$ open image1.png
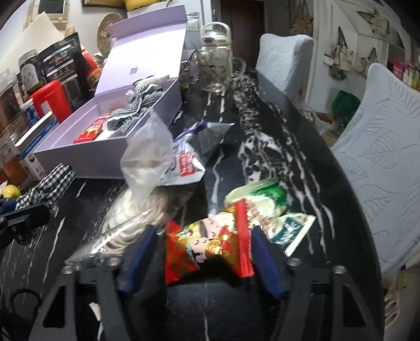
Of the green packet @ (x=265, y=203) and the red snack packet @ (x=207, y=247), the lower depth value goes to the red snack packet.
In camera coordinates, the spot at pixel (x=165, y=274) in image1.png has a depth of 10.2 cm.
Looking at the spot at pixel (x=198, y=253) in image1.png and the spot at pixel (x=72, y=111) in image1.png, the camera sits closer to the spot at pixel (x=198, y=253) in image1.png.
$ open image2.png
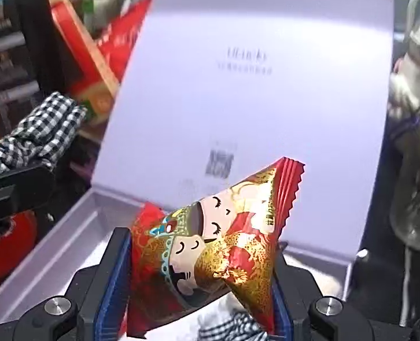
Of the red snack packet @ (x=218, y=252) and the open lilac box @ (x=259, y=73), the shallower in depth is the red snack packet.
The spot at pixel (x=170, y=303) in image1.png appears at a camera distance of 9.4 cm.
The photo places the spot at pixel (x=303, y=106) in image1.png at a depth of 158.7 cm.
